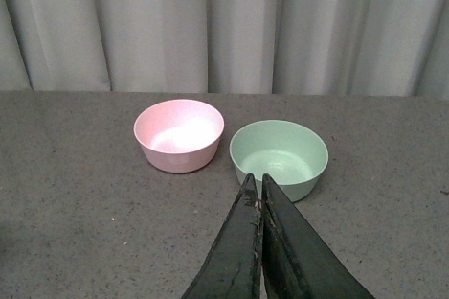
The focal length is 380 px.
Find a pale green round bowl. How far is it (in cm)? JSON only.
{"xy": [280, 149], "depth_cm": 51.6}
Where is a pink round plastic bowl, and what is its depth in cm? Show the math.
Position in the image: (179, 131)
Edges: (135, 136), (220, 136)
Size in the image = 220 − 135 = 85 px
Real size ≈ 11.4 cm
Distance from the camera = focal length × real size ÷ size in the image = 380 × 11.4 ÷ 85 = 51.0 cm
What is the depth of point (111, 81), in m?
0.678
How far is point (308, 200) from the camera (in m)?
0.454
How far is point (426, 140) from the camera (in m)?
0.554
